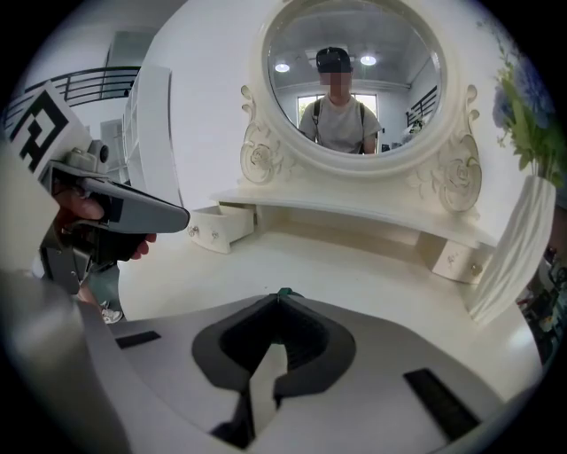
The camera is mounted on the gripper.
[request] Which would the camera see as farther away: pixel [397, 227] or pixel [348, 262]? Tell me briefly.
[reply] That's pixel [397, 227].
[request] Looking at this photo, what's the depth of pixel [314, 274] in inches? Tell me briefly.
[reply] Roughly 8.0 inches.
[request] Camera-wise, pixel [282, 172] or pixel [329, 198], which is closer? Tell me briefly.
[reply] Pixel [329, 198] is nearer.
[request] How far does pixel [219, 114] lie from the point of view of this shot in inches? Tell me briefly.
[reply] Maybe 17.8 inches.
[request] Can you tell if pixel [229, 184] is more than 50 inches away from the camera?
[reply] no
